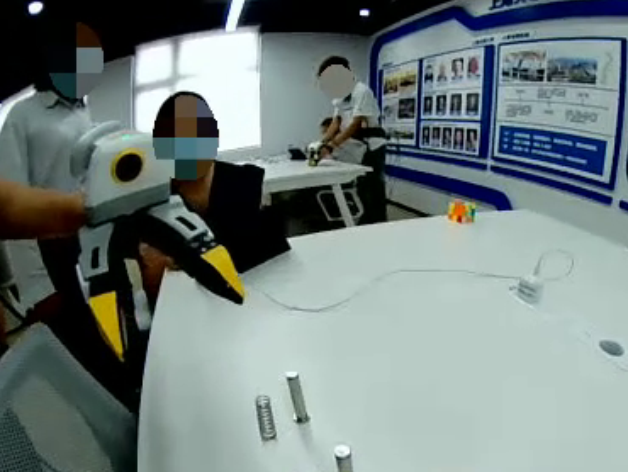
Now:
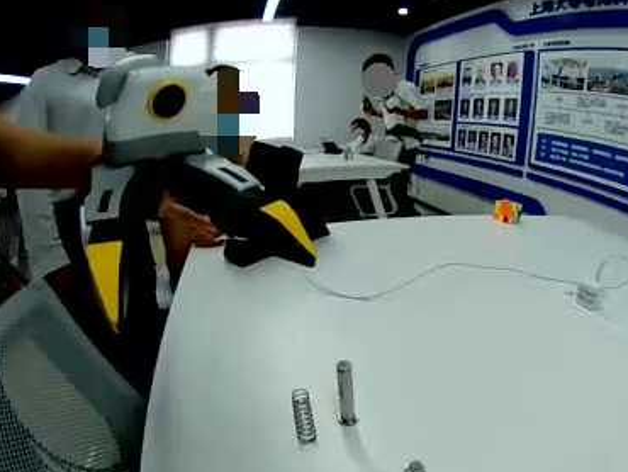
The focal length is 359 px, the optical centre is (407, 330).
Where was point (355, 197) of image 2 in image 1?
[322, 203]
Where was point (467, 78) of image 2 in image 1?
[429, 76]
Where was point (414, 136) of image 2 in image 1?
[380, 136]
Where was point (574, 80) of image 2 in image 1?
[534, 72]
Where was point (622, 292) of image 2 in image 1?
[562, 284]
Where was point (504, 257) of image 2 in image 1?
[454, 258]
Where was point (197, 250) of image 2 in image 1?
[170, 273]
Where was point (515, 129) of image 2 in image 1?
[477, 124]
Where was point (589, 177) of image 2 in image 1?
[552, 166]
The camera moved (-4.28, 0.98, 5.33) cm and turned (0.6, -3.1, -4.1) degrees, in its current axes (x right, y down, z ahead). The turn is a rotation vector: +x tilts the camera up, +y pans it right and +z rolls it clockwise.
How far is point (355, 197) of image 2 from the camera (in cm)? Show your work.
In image 1: (322, 203)
Lens distortion: too large to triangulate
Depth ~ 237.0 cm
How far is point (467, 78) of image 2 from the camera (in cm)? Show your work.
In image 1: (429, 76)
Lens distortion: too large to triangulate
Depth ~ 298.6 cm
